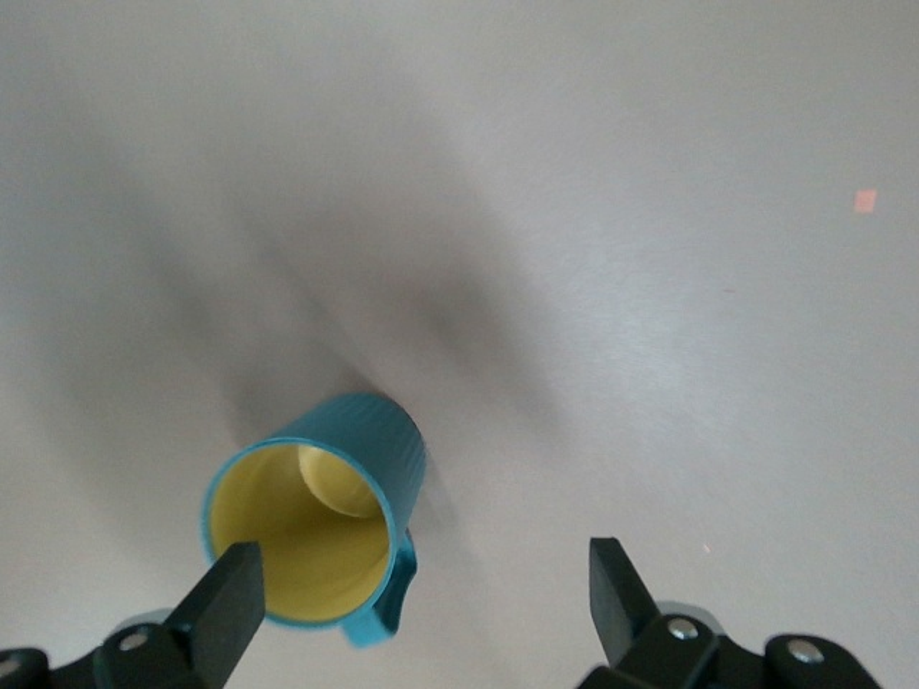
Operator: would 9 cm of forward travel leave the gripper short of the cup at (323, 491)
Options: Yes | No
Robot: Yes
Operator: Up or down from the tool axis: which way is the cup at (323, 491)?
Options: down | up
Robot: down
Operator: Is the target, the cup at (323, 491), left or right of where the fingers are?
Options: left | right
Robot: left
